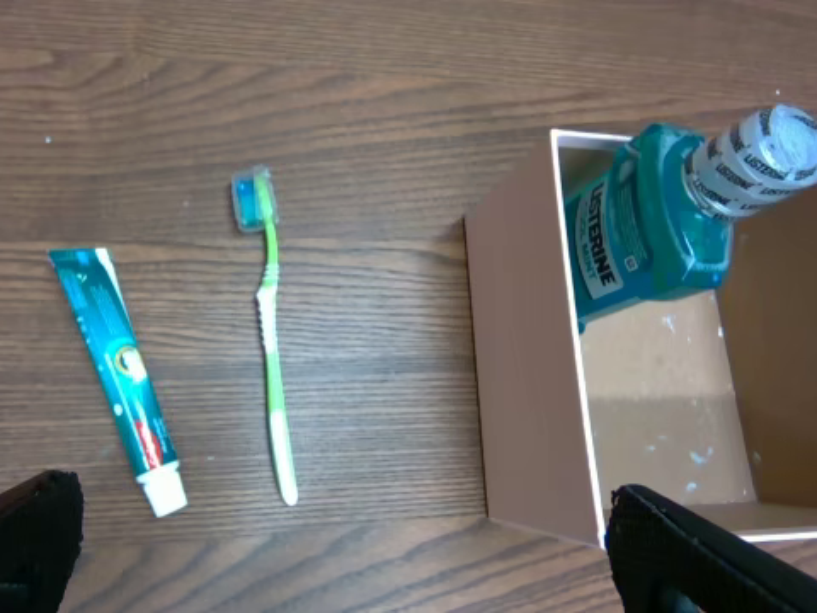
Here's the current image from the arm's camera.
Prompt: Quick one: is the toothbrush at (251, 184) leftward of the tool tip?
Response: Yes.

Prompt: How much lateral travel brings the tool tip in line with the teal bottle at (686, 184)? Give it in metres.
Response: Right by 0.137 metres.

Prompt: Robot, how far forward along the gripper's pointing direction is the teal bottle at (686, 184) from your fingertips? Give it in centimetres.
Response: 14.7 centimetres.

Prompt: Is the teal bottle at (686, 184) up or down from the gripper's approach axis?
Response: Up.

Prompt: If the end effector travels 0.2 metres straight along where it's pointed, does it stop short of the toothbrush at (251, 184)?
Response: Yes.

